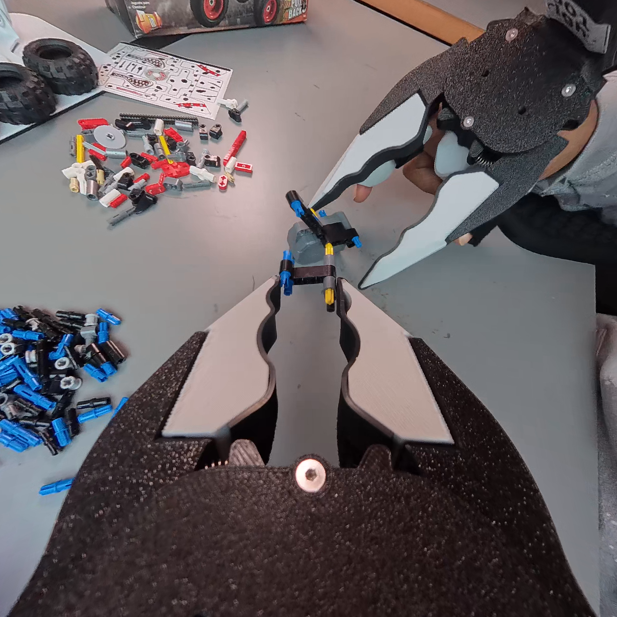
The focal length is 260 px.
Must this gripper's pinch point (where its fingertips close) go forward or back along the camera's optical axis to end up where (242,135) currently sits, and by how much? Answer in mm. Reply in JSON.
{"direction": "forward", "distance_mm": 121}

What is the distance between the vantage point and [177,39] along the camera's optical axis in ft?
1.111

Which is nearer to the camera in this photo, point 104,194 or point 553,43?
point 553,43

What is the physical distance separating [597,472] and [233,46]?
60.3cm

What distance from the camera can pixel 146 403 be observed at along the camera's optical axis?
0.228ft

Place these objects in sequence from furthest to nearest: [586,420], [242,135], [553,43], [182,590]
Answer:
[242,135], [586,420], [553,43], [182,590]

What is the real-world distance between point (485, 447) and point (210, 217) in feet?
0.804

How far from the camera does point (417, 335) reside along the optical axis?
22.0 centimetres

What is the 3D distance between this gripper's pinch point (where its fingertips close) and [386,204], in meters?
0.180

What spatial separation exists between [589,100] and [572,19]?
1.46 inches

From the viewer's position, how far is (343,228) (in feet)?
0.661

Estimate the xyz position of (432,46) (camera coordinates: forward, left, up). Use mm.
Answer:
(459, -219, 464)

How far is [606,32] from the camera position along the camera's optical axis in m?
0.108

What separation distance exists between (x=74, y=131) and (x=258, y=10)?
0.318 metres

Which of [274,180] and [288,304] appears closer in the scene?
[288,304]

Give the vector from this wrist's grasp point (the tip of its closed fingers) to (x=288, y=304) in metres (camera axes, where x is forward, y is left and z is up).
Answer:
(0.059, 0.016, -0.011)

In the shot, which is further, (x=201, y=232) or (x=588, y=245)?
(x=588, y=245)

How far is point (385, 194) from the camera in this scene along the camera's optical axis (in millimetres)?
285

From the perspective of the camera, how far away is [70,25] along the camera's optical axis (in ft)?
1.024

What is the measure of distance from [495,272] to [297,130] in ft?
0.886

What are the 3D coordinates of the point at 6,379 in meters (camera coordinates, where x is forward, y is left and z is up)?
(0.153, 0.179, -0.042)

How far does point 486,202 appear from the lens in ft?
0.508

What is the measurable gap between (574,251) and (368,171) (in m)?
0.261

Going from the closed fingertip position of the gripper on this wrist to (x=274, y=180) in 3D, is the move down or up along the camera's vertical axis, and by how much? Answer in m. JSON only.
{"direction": "up", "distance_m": 0.117}

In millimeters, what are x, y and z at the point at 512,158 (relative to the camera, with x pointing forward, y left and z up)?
(148, -117, 86)

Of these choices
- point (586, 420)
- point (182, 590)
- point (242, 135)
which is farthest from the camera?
point (242, 135)

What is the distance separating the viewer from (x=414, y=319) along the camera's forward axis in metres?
0.226
